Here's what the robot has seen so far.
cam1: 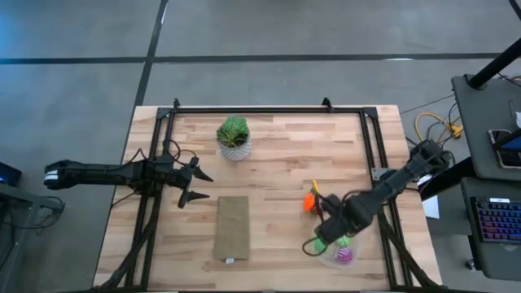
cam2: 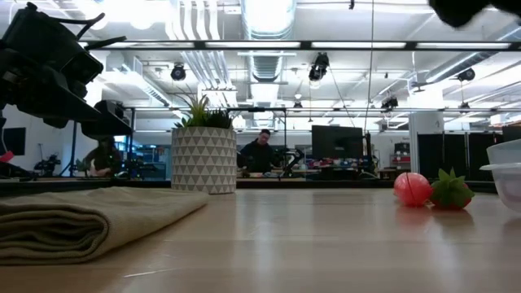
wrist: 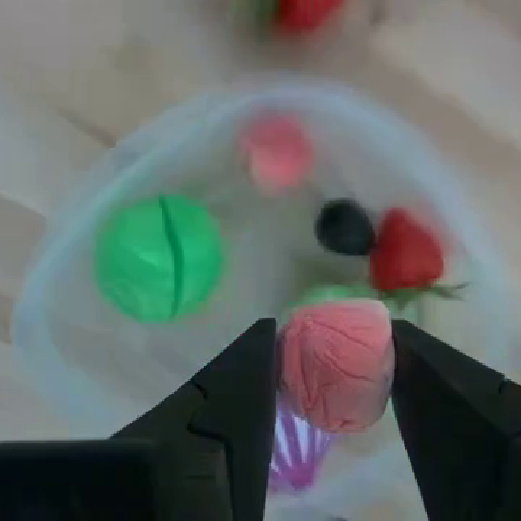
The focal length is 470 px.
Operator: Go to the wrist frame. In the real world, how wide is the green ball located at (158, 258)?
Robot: Around 0.052 meters.
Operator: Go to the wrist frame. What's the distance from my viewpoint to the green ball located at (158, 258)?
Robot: Around 0.173 meters.
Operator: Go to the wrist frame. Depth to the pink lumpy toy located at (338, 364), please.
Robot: Around 0.095 meters.
